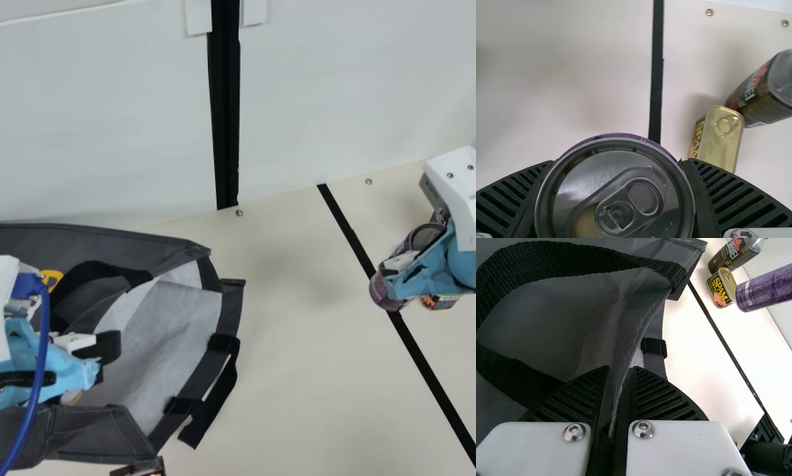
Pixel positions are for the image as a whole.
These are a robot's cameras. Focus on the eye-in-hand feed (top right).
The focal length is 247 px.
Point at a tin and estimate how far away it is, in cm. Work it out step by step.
Pixel: (718, 145)
Opposite edges: (695, 131), (739, 142)
Apparent size = √((739 − 695)² + (142 − 131)²) = 45 px
Real size ≈ 6.2 cm
Distance = focal length × real size / apparent size = 247 × 6.2 / 45 = 34.0 cm
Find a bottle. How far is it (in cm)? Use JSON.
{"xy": [767, 94], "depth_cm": 28.2}
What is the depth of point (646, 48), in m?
0.391
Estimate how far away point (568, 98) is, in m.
0.362
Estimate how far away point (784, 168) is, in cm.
39.2
